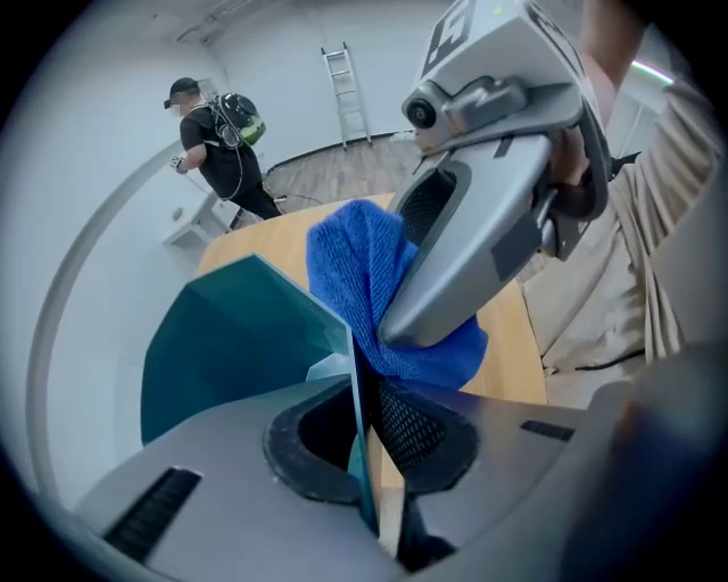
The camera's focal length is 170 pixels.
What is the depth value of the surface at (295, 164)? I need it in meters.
roughly 2.97 m

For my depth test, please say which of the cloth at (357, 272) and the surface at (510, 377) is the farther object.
the surface at (510, 377)

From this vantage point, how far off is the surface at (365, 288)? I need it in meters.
roughly 0.10 m

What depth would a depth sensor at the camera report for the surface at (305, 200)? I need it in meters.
roughly 2.13 m

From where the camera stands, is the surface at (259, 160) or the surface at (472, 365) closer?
the surface at (472, 365)

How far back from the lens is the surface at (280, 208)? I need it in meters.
roughly 2.18 m

